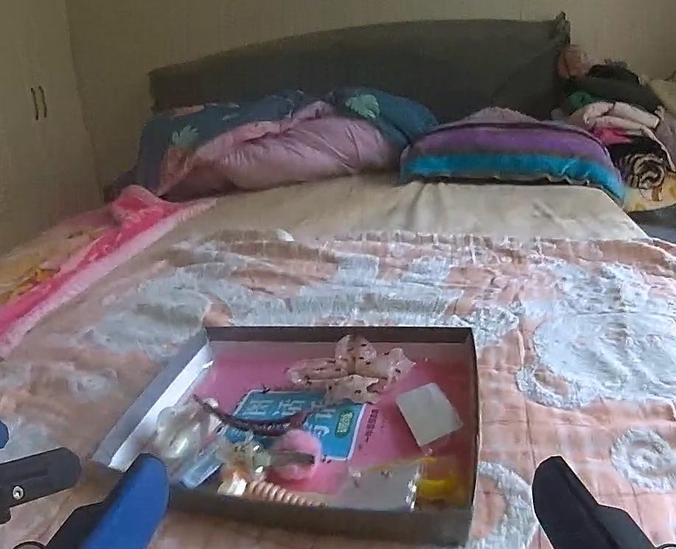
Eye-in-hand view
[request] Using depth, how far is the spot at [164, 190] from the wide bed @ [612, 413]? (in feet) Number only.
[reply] 4.7
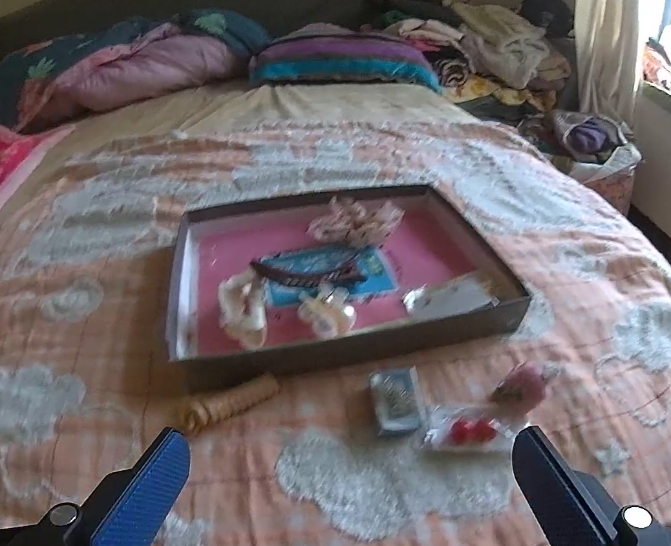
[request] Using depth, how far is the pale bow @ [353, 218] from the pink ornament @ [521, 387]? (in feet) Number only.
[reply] 0.8
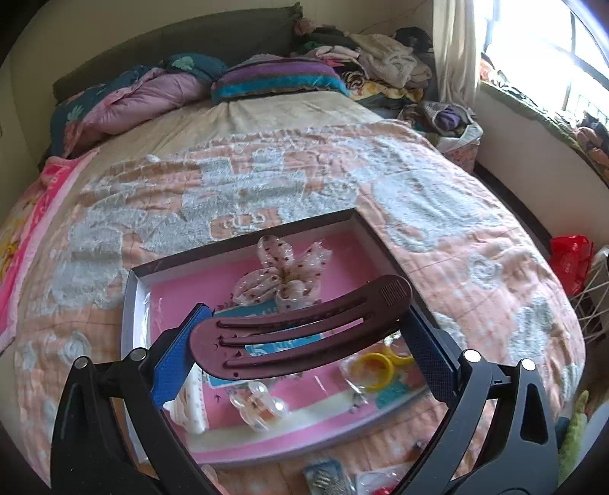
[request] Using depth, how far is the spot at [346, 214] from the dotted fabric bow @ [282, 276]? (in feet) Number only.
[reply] 0.4
